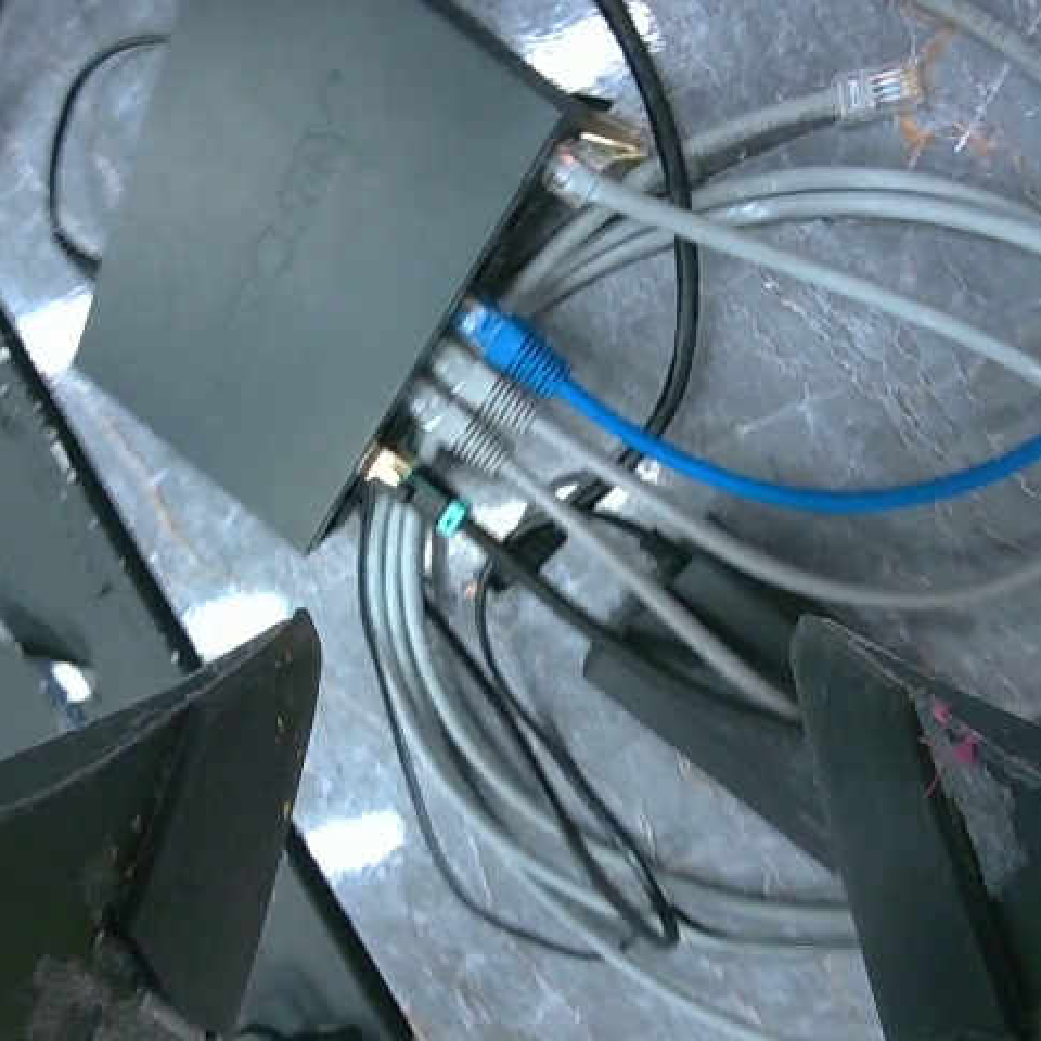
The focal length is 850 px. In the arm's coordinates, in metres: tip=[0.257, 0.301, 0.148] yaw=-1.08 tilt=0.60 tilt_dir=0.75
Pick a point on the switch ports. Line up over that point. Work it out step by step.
Switch ports: at (445, 391)
Going straight down, the gripper lands at: (618, 496)
Gap right in the picture ≈ -0.052 m
Gap up in the picture ≈ 0.028 m
Picture right, in the arm's axes = (cos(yaw), sin(yaw)) = (cos(-1.08), sin(-1.08)) = (0.471, -0.882)
Picture up, in the arm's axes = (-sin(yaw), cos(yaw)) = (0.882, 0.471)
Move = gap right * picture right + gap up * picture up = -0.052 * (0.471, -0.882) + 0.028 * (0.882, 0.471) = (0.000, 0.059) m
Target = tip + move = (0.257, 0.301) + (0.000, 0.059) = (0.257, 0.360) m
Length of the move = sqrt(0.000^2 + 0.059^2) = 0.059 m
Lined up already (within 0.02 m)? 0.059 >= 0.02, so no
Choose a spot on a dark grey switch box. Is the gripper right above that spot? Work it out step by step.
Dark grey switch box: at (289, 239)
Going straight down, the gripper lands at: (618, 496)
Gap right in the picture ≈ -0.092 m
Gap up in the picture ≈ 0.070 m
Picture right, in the arm's axes = (cos(yaw), sin(yaw)) = (cos(-1.08), sin(-1.08)) = (0.471, -0.882)
Picture up, in the arm's axes = (-sin(yaw), cos(yaw)) = (0.882, 0.471)
Move = gap right * picture right + gap up * picture up = -0.092 * (0.471, -0.882) + 0.070 * (0.882, 0.471) = (0.018, 0.114) m
Target = tip + move = (0.257, 0.301) + (0.018, 0.114) = (0.275, 0.415) m
Length of the move = sqrt(0.018^2 + 0.114^2) = 0.115 m
Lined up (within 0.02 m)? 0.115 >= 0.02, so no
